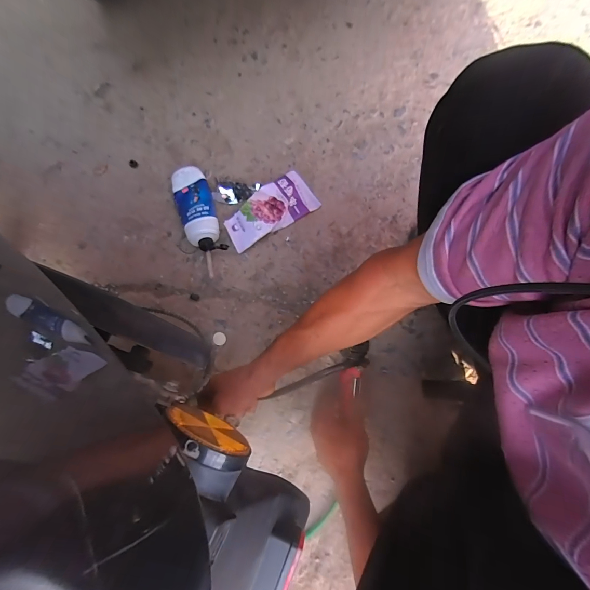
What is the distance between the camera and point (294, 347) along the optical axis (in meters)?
0.409

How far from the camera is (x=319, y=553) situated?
53.6 centimetres

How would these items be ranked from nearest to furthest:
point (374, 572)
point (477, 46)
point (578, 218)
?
point (578, 218)
point (374, 572)
point (477, 46)

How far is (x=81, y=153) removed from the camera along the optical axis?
0.687 m

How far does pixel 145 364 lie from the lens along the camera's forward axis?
42.1 centimetres

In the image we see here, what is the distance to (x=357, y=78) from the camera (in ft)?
2.381

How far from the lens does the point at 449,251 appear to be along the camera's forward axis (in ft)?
0.827

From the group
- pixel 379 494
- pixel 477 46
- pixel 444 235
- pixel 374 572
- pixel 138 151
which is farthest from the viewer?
pixel 477 46

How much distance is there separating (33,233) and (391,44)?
0.933 meters

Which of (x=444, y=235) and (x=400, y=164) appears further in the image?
(x=400, y=164)

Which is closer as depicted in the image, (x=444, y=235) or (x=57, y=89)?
(x=444, y=235)

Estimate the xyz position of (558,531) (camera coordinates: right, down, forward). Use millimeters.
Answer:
(179, 160, 208)

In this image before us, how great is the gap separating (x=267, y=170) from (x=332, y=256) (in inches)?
9.63

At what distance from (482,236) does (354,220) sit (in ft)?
1.420

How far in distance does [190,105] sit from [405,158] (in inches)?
19.96

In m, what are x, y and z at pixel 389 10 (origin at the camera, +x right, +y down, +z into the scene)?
(0.240, -0.726, 0.783)

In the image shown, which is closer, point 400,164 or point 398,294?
point 398,294

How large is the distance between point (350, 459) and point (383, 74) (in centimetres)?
82.3

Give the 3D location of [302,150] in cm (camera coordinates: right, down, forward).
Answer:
(1.7, -32.5, 69.2)

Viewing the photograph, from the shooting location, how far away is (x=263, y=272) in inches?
24.65

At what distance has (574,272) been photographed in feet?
0.623

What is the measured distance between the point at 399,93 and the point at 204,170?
48.8 centimetres

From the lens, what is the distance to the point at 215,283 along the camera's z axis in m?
0.624
